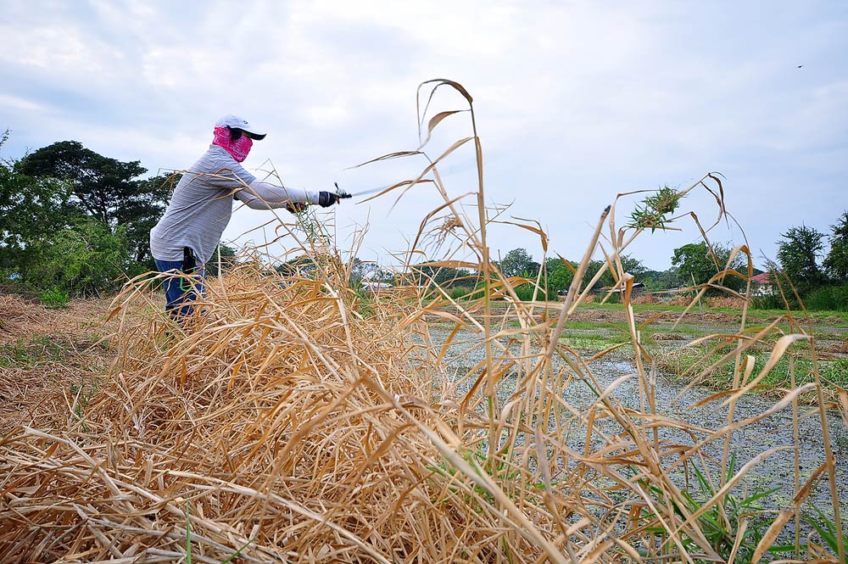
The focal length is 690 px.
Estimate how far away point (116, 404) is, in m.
2.52
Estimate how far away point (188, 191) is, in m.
4.21
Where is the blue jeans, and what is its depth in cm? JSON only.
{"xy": [180, 288], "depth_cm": 343.0}
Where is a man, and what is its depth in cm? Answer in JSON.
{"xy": [214, 209], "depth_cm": 437.3}
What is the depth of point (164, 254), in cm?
427.3
